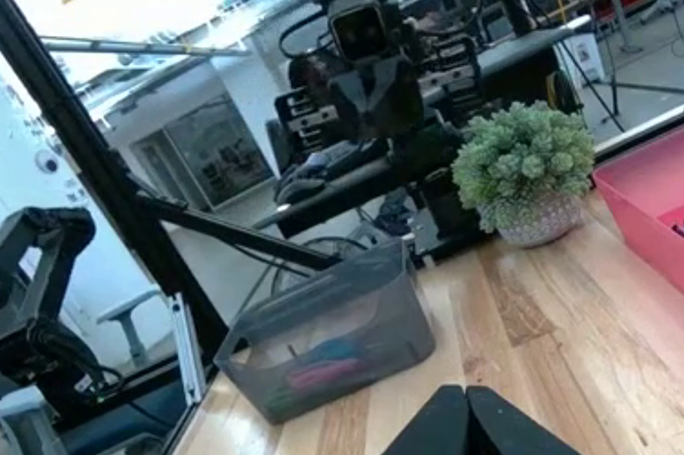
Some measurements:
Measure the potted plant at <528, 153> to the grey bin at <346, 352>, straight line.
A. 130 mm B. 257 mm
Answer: B.
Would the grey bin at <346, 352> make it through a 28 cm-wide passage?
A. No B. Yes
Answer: B.
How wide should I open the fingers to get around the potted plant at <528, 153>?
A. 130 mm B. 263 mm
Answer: A.
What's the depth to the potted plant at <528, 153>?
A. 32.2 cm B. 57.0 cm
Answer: B.
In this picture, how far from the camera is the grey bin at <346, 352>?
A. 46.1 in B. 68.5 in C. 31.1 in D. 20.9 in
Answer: D.
